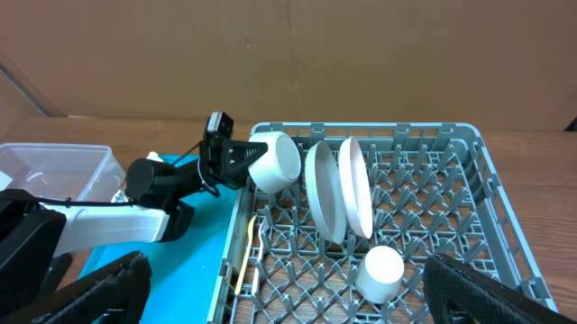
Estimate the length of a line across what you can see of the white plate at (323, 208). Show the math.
True span ≈ 16.5 cm
Edge pixels: (316, 144), (331, 241)
Apparent span = sqrt((331 - 316)^2 + (241 - 144)^2) = 98 px
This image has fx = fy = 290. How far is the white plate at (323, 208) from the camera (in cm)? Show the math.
Distance = focal length * true span / apparent span = 290 * 16.5 / 98 = 48.8 cm
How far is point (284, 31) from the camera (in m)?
0.616
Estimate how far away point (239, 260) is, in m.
0.536
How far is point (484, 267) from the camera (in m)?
0.514
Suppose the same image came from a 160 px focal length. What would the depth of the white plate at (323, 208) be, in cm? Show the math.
Distance = focal length * true span / apparent span = 160 * 16.5 / 98 = 26.9 cm
